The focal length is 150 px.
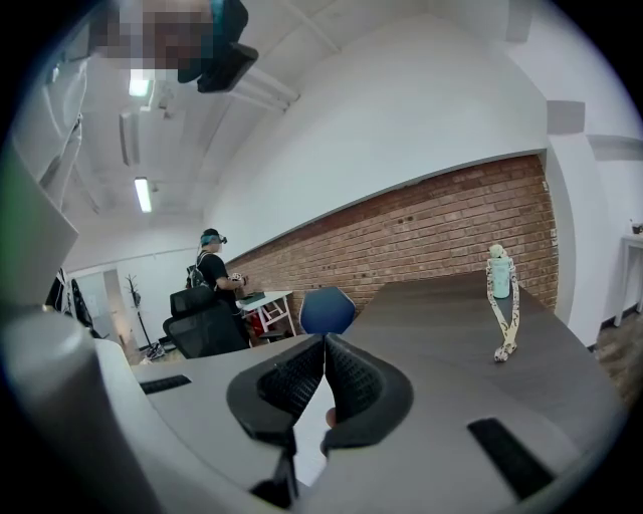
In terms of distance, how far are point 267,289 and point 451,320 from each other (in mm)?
2448

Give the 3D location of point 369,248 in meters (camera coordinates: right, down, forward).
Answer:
(0.408, -0.091, 1.301)

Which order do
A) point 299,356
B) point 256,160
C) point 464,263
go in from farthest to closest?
point 256,160 > point 464,263 > point 299,356

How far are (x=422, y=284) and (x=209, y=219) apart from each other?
15.123 feet

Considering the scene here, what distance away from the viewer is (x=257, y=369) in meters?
0.063

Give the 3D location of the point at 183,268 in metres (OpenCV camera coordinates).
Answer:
(-3.817, 0.266, 3.278)

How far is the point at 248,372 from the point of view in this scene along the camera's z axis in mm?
61

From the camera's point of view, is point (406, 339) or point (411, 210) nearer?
point (406, 339)

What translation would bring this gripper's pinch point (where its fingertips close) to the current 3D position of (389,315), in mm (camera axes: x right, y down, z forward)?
(339, 232, 589)

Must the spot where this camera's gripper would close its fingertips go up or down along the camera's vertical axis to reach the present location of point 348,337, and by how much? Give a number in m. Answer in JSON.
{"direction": "down", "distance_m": 0.289}

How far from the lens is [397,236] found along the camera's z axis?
1138 millimetres

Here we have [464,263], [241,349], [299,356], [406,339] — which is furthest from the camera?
[241,349]

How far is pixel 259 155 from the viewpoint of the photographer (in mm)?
1759

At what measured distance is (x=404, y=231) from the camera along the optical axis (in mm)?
1098

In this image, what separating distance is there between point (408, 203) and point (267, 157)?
1.740 meters

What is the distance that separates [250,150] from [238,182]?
0.574 meters

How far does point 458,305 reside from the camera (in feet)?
1.786

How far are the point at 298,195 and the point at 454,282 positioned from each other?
1.526 m

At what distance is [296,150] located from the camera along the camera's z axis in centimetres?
138.9

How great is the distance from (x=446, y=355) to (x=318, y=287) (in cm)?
146.8

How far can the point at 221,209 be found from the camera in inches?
109.09

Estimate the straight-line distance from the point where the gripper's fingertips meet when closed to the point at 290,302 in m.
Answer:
2.131

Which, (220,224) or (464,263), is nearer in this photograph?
(464,263)

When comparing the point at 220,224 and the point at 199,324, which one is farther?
the point at 220,224

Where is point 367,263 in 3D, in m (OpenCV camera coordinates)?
(0.399, 0.043, 1.333)

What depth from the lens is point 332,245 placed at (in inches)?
60.10

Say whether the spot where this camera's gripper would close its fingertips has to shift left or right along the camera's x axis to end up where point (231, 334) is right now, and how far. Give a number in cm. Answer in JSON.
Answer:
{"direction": "left", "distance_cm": 73.6}
